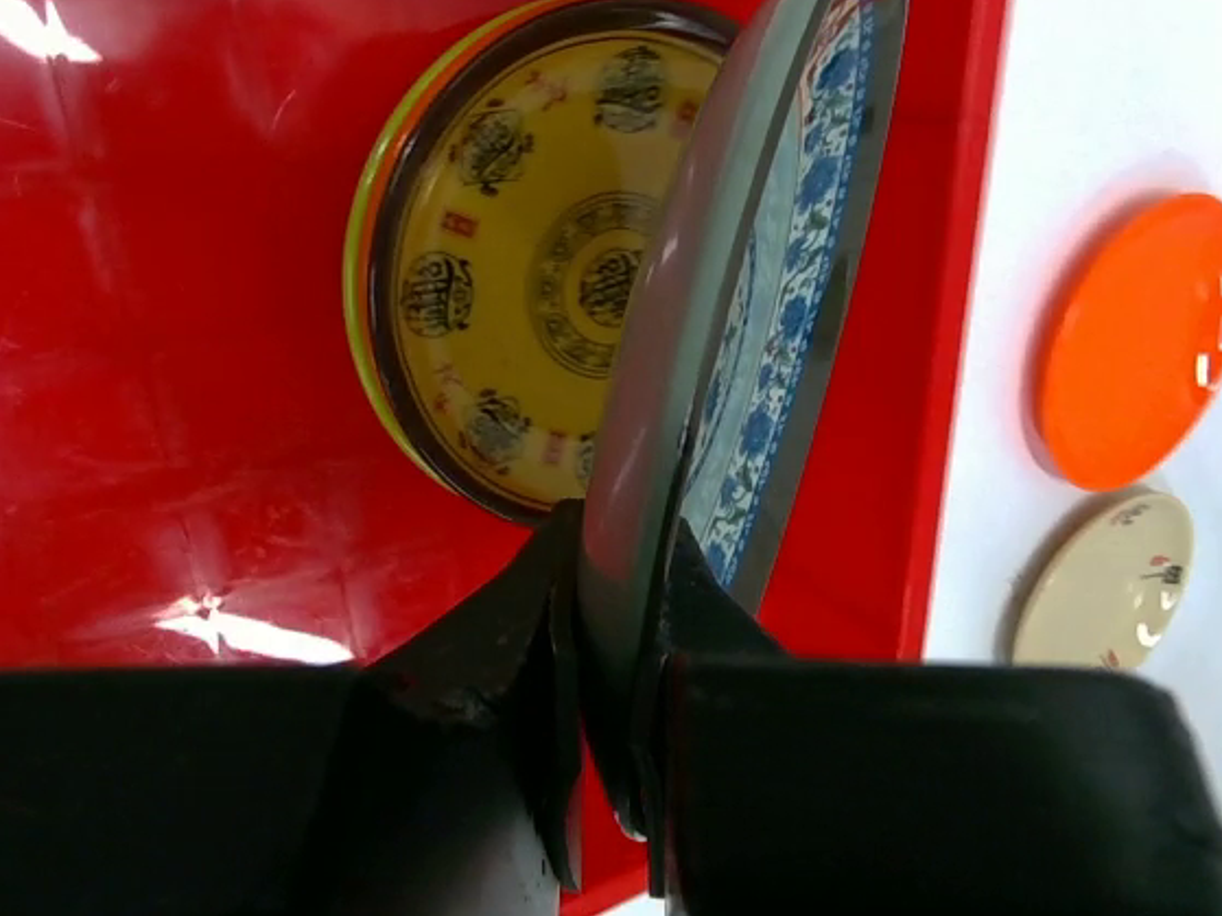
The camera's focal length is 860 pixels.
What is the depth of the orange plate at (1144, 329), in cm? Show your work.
Actual size ~ 14.9 cm
Edges: (1071, 478), (1211, 197)
Apparent size = sqrt((1211 - 1071)**2 + (478 - 197)**2) = 314 px
Depth = focal length * actual size / apparent size = 860 * 14.9 / 314 = 40.8 cm
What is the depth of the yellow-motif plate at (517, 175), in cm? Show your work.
Actual size ~ 12.3 cm
Edges: (428, 470), (582, 0)
Apparent size = sqrt((582 - 428)**2 + (470 - 0)**2) = 495 px
Depth = focal length * actual size / apparent size = 860 * 12.3 / 495 = 21.4 cm
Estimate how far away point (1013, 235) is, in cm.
36.5
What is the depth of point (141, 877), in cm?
3.0
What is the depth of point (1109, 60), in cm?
35.5
